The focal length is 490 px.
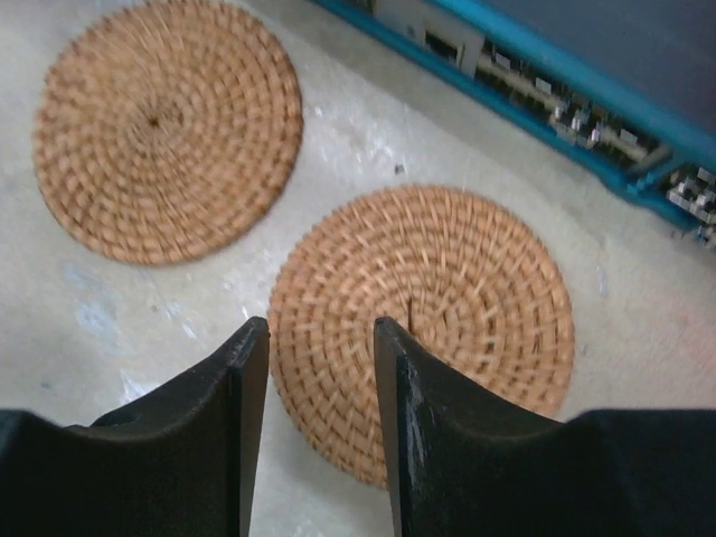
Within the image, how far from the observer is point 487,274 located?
0.16m

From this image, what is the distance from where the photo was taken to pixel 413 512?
0.274 ft

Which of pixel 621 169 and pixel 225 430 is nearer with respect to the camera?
pixel 225 430

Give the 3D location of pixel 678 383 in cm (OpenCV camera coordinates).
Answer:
(10.0, 3.6, 15.7)

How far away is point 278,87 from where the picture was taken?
0.18 metres

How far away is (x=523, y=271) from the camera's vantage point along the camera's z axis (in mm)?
161

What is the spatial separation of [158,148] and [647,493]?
0.18m

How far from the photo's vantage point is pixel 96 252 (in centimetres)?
17.6

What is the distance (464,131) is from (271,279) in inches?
3.39

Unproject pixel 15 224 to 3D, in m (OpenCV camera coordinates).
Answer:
(-0.135, -0.017, 0.181)

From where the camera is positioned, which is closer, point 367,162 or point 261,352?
point 261,352

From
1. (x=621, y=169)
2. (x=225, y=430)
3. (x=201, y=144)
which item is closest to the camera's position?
(x=225, y=430)

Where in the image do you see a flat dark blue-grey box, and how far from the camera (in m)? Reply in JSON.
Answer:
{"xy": [625, 101], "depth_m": 0.130}

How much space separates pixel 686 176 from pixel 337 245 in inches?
4.02

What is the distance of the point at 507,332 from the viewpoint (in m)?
0.16

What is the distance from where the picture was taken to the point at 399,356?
108mm

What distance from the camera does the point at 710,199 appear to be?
136mm

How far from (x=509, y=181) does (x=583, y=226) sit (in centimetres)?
2.8
